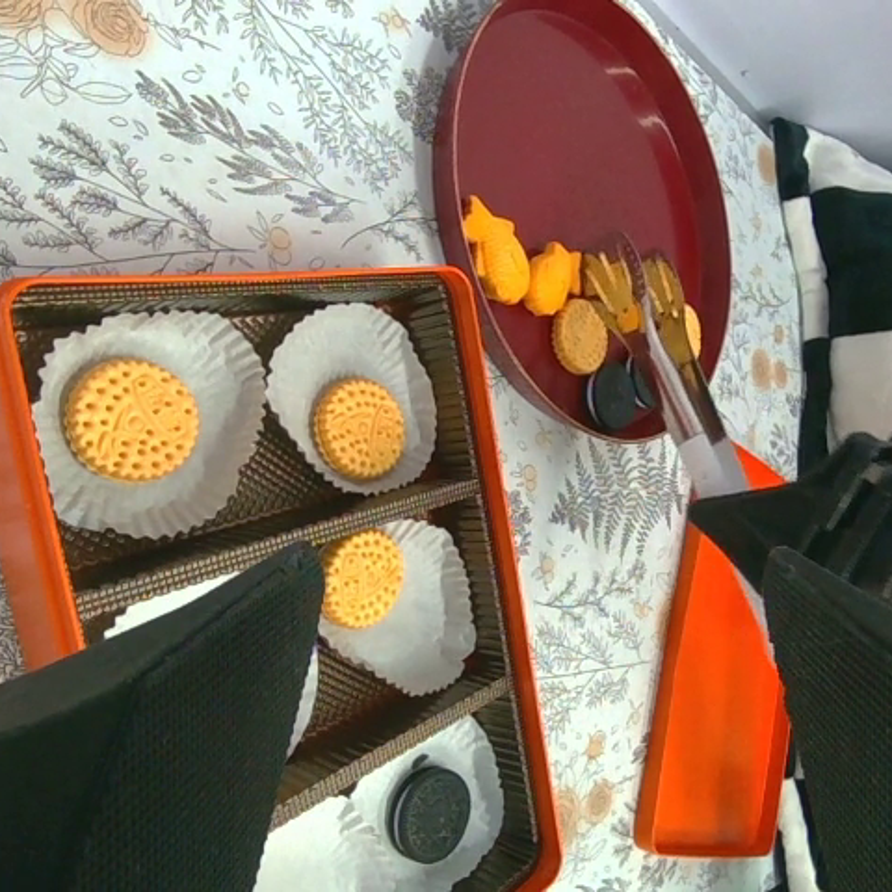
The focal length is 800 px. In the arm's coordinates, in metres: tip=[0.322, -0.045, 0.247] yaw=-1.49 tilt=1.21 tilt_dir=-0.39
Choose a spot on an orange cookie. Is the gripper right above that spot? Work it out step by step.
Orange cookie: at (132, 419)
Where the gripper would land: (86, 549)
Gap right in the image ~ 0.010 m
Gap up in the image ~ 0.049 m
Image right, in the arm's axes = (cos(yaw), sin(yaw)) = (cos(-1.49), sin(-1.49)) = (0.081, -0.997)
Image up, in the arm's axes = (-sin(yaw), cos(yaw)) = (0.997, 0.081)
Move = gap right * image right + gap up * image up = 0.010 * (0.081, -0.997) + 0.049 * (0.997, 0.081) = (0.050, -0.006) m
Target = tip + move = (0.322, -0.045) + (0.050, -0.006) = (0.372, -0.051) m
Length of the move = sqrt(0.050**2 + (-0.006)**2) = 0.050 m
Lined up (within 0.02 m)? 0.050 >= 0.02, so no
